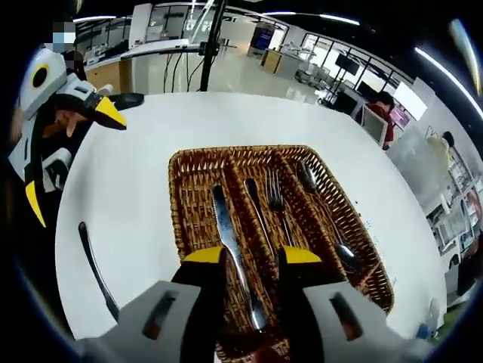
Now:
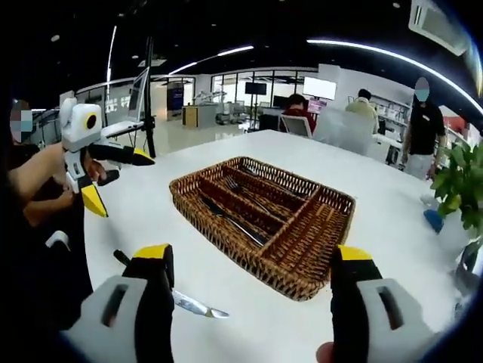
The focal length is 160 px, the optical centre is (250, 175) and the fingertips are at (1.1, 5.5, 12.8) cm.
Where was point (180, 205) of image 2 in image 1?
[174, 196]
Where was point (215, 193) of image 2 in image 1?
[234, 195]
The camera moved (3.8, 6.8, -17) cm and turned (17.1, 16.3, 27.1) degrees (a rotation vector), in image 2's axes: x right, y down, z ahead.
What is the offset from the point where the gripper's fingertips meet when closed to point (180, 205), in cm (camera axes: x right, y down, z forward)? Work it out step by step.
Same point in image 1: (174, 196)
Lens distortion: small
Corrected for the turn = (174, 196) rotated by (-17.1, -16.3, -27.1) degrees = (132, 317)
Shift in y = 317 - 205 = 112 px
Pixels from centre = 317 - 175 = 142 px
Depth = (focal length * move down - pixels from centre * move ahead) / shift = (160 * 6.8 - 142 * (-17)) / 112 = (1088 - (-2414)) / 112 = 3502 / 112 = 31.3 cm
Right of the camera: about -14.8 cm
Down from the camera: about 6.3 cm
Offset = (right, down, depth) - fingertips = (-14.8, 6.3, 31.3) - (1.1, 5.5, 12.8) = (-15.9, 0.8, 18.5) cm
Between the fingers? no
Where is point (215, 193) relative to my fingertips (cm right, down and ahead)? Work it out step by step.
Same point in image 1: (234, 195)
Lens distortion: small
Corrected for the turn = (234, 195) rotated by (-17.1, -16.3, -27.1) degrees = (208, 267)
Shift in y = 267 - 193 = 74 px
Pixels from centre = 267 - 175 = 92 px
Depth = (focal length * move down - pixels from centre * move ahead) / shift = (160 * 6.8 - 92 * (-17)) / 74 = (1088 - (-1564)) / 74 = 2652 / 74 = 35.8 cm
Right of the camera: about -8.0 cm
Down from the camera: about 4.0 cm
Offset = (right, down, depth) - fingertips = (-8.0, 4.0, 35.8) - (1.1, 5.5, 12.8) = (-9.1, -1.5, 23.0) cm
Between the fingers? no
